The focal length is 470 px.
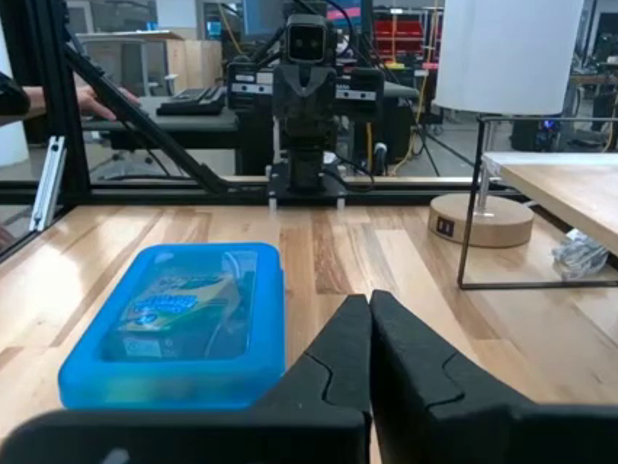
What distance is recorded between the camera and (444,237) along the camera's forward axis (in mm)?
635

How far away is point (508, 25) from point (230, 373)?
1.562 ft

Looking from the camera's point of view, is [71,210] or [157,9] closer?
[71,210]

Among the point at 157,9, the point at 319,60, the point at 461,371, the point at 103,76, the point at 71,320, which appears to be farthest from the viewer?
the point at 157,9

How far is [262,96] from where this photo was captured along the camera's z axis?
58.1cm

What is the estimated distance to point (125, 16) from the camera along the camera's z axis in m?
3.613

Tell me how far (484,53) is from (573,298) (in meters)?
0.289

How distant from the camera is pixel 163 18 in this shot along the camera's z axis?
3713 millimetres

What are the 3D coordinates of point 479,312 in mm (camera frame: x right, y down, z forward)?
(168, 79, 460)

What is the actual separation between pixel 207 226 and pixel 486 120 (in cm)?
39.4

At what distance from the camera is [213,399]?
0.280 metres

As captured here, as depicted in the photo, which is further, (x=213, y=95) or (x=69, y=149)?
(x=213, y=95)

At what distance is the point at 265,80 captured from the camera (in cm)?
57.6

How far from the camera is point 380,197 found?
0.771 metres

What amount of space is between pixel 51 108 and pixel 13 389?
19.38 inches

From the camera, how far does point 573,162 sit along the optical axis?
16.26 inches

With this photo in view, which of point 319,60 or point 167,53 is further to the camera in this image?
point 167,53

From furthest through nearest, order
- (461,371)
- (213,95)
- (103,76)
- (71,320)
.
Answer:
(213,95) → (103,76) → (71,320) → (461,371)

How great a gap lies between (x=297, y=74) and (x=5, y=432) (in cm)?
43.0

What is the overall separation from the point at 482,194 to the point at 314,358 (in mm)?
608

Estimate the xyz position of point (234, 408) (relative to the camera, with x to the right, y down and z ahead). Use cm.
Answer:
(-4.4, 10.5, 28.1)

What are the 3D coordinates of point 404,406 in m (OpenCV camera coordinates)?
(0.014, 0.026, 0.070)

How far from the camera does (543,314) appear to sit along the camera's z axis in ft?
1.491
